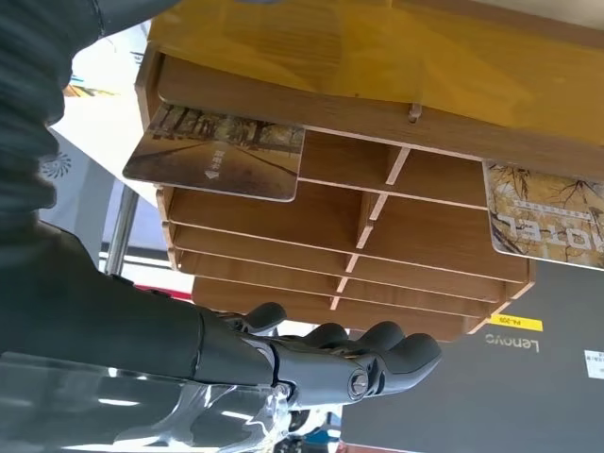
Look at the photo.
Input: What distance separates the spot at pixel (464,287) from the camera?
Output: 23.2 cm
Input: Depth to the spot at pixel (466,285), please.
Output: 23.2 cm
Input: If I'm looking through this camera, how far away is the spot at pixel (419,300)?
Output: 25.2 cm
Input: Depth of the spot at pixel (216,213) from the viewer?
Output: 21.5 cm
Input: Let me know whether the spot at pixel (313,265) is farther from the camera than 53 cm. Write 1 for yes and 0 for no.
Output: 0
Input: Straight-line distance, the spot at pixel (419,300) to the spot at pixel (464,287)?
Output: 3.2 cm
